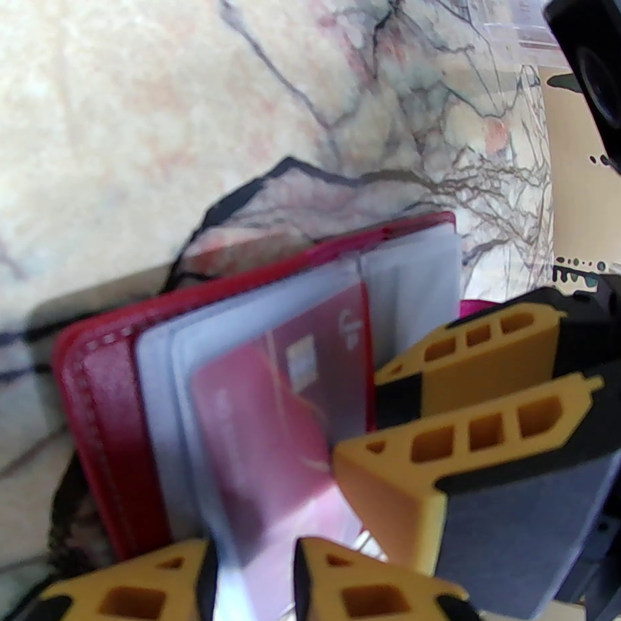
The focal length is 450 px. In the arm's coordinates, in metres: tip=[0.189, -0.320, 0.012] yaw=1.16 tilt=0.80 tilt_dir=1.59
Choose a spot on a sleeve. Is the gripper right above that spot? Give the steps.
Sleeve: at (267, 317)
Spot straight below the gripper: (230, 538)
Gap right in the picture ≈ 0.006 m
Gap up in the picture ≈ 0.048 m
Picture right, in the arm's axes = (cos(yaw), sin(yaw)) = (cos(1.16), sin(1.16)) = (0.399, 0.917)
Picture up, in the arm's axes = (-sin(yaw), cos(yaw)) = (-0.917, 0.399)
Move = gap right × picture right + gap up × picture up = 0.006 × (0.399, 0.917) + 0.048 × (-0.917, 0.399) = (-0.042, 0.025) m
Target = tip + move = (0.189, -0.320) + (-0.042, 0.025) = (0.147, -0.295) m
Distance to move = √((-0.042)² + 0.025²) = 0.049 m
Lined up (within 0.02 m)? 0.049 ≥ 0.02, so no
